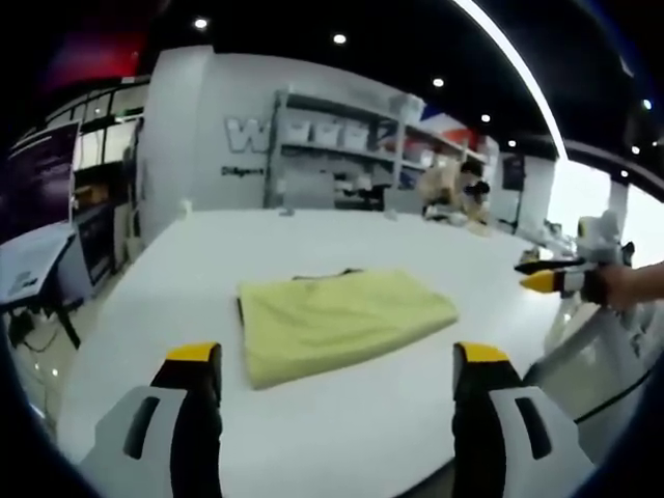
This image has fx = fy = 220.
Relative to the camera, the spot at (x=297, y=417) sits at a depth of 10 cm.
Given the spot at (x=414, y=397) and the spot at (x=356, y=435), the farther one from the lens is the spot at (x=414, y=397).
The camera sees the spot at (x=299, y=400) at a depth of 11 cm.
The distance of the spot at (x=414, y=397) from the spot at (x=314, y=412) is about 7 cm.
